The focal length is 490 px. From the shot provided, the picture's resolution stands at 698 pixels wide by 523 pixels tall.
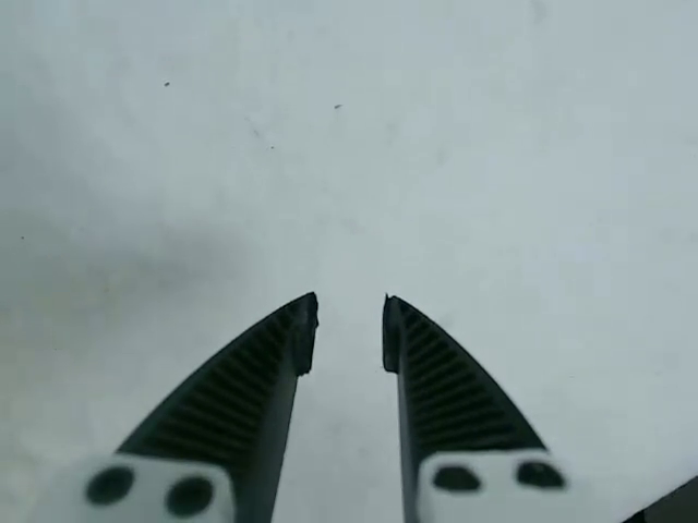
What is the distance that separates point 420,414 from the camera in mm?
93

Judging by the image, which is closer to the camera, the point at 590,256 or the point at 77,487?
the point at 77,487

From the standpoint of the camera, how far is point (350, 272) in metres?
0.210

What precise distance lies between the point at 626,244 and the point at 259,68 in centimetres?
17.2

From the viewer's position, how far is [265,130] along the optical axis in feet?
0.641

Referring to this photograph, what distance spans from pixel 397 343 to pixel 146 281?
125mm

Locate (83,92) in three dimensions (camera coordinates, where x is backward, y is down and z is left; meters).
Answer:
(-0.187, -0.061, 0.098)

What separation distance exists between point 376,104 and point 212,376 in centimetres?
13.4

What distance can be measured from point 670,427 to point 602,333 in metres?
0.063

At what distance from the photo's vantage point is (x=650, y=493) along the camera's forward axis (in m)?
0.244

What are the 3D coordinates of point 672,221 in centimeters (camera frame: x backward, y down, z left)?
(-21.6, -1.4, -14.3)

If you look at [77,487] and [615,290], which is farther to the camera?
[615,290]

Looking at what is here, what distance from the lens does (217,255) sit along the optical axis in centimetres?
20.4

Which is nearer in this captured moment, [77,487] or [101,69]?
[77,487]

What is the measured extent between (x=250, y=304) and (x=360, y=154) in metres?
0.078

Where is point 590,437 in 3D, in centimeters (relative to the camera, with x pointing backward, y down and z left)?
(-23.5, 8.7, -11.7)

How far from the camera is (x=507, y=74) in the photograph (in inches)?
7.80

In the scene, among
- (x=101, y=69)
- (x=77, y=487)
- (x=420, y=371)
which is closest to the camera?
(x=77, y=487)

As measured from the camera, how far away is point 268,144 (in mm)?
197

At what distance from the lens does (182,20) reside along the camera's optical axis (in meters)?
0.186

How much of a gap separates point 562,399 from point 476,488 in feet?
0.579

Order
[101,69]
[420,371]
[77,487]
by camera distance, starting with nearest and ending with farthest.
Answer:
[77,487], [420,371], [101,69]

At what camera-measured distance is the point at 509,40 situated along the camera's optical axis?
0.642ft
